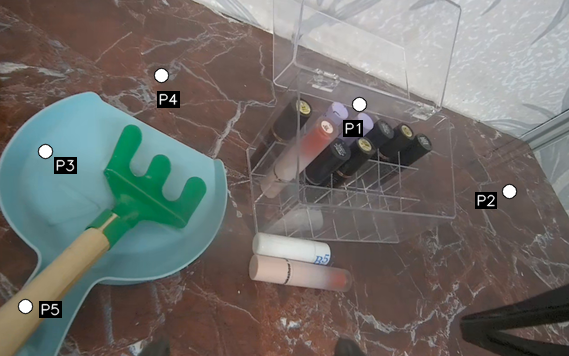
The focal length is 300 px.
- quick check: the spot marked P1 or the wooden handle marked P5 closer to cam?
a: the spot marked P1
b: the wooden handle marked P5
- b
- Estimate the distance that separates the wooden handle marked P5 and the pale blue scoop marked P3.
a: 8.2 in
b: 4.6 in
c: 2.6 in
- b
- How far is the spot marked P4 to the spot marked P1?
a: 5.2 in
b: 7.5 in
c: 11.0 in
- b
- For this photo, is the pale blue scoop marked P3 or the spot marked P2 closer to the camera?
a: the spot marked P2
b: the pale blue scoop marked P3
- b
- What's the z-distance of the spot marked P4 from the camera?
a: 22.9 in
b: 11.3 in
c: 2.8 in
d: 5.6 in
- b
